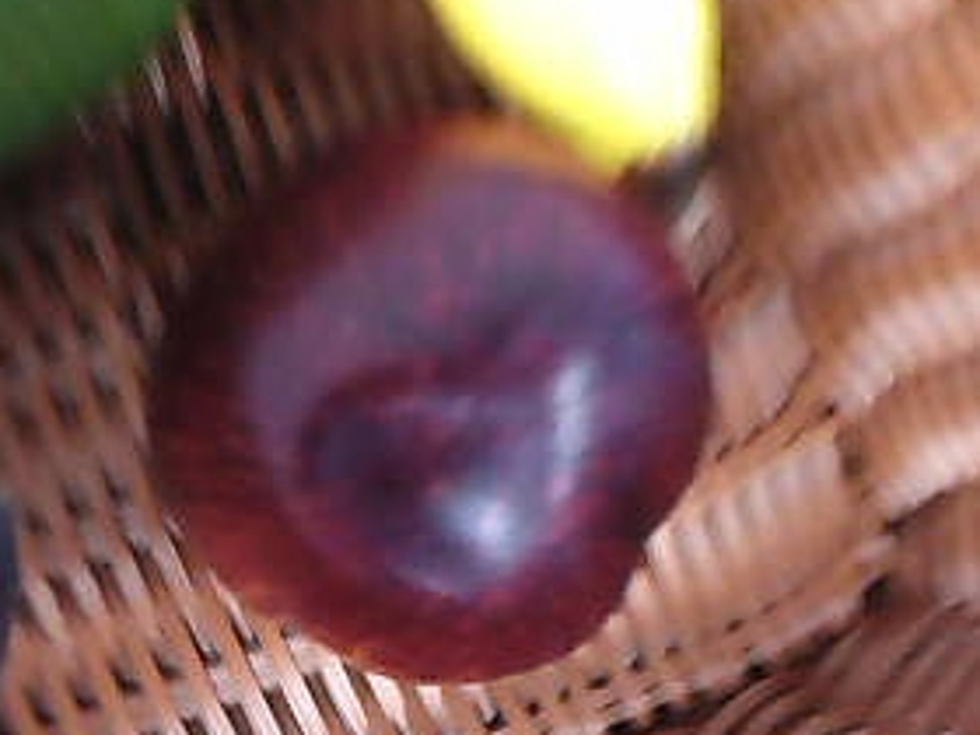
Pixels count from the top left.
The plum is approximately 58 millimetres in width.
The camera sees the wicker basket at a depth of 201 millimetres.
